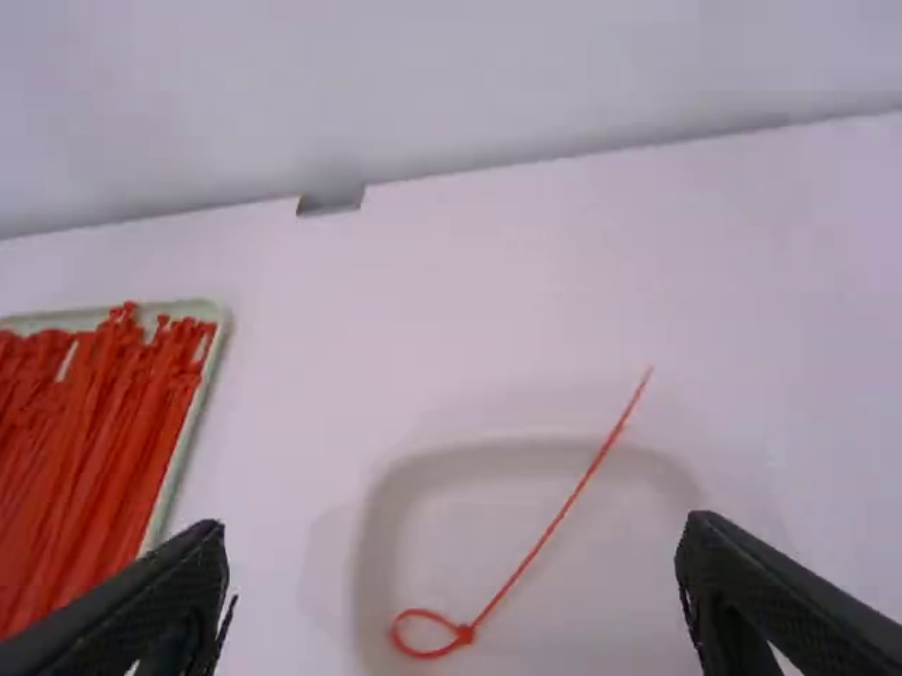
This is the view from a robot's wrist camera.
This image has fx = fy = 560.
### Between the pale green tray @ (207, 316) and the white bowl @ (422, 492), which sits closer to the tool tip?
the white bowl

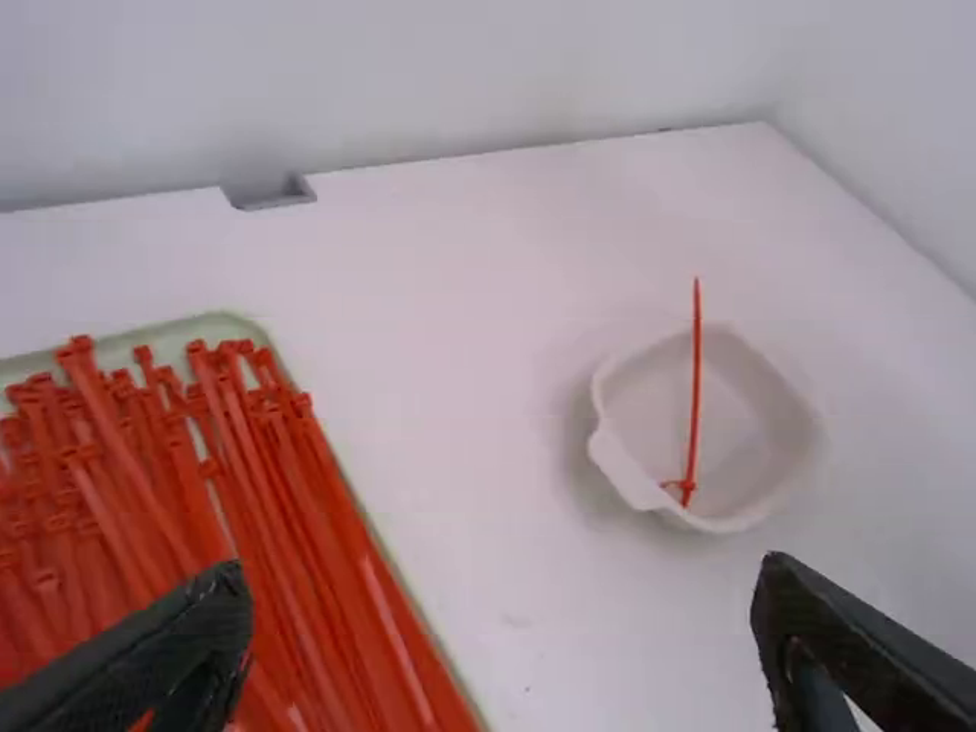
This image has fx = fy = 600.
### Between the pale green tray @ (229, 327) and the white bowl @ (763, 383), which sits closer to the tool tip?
the pale green tray

